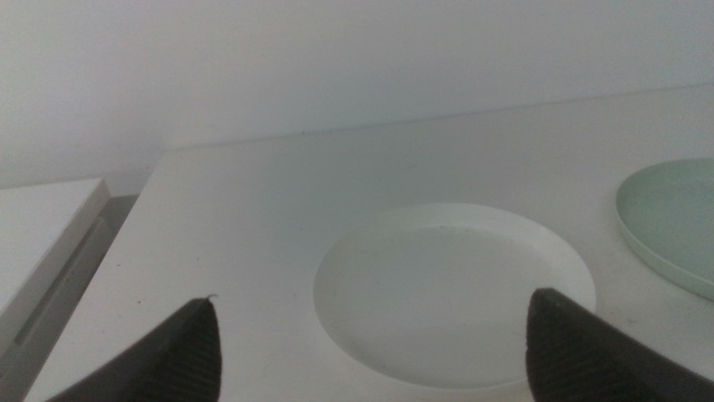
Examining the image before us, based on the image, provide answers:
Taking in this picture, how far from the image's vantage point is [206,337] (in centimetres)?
10.8

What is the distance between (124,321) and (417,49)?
1.336ft

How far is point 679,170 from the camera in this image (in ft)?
1.452

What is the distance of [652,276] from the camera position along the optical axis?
1.125 feet

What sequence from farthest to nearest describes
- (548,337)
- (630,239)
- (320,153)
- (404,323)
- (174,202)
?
(320,153) > (174,202) > (630,239) > (404,323) > (548,337)

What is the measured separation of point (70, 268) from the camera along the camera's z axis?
1.529 ft

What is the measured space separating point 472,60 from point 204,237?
1.177 ft

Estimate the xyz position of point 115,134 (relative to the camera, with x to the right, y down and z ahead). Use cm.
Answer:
(-29.1, -8.1, 59.8)

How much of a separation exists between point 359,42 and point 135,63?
248mm

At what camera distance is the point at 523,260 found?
1.202 feet

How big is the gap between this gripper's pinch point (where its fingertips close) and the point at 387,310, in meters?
0.223

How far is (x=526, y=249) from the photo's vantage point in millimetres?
373

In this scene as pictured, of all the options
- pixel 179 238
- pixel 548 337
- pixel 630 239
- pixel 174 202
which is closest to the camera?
pixel 548 337

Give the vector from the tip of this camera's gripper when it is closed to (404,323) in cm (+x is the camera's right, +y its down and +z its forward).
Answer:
(2.3, 4.9, 20.8)

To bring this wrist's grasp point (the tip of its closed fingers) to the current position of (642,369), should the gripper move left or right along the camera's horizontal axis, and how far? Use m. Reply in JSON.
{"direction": "right", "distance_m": 0.041}

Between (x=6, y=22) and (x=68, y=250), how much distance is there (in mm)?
260

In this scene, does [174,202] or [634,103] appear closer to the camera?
[174,202]

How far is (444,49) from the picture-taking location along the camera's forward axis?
0.576 meters

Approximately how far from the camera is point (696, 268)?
34.4 cm

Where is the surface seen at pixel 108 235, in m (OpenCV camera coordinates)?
(-0.271, 0.034, 0.541)

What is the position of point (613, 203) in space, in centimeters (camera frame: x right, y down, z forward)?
(20.8, 0.0, 42.1)

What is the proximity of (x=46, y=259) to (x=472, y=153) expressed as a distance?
408mm

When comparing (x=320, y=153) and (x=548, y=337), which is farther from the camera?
(x=320, y=153)

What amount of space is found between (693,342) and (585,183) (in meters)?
0.187

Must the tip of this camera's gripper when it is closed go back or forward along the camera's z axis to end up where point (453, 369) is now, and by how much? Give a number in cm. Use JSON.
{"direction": "forward", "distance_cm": 17.4}

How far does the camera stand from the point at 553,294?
0.113m

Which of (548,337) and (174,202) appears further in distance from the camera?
(174,202)
